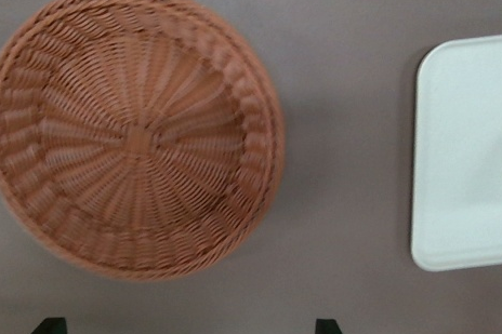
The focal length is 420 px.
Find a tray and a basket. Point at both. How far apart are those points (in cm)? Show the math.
Tray: pixel (472, 164), depth ~ 47.2 cm
Basket: pixel (135, 132), depth ~ 44.4 cm
Difference in the image plane ~ 37.6 cm
Depth difference = 47.2 - 44.4 = 2.8 cm
Straight-line distance = sqrt(difference in the image plane**2 + depth difference**2) = sqrt(37.6**2 + 2.8**2) = 37.7 cm
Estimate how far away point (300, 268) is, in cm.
51.6
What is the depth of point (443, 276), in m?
0.523
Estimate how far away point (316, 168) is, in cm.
47.3
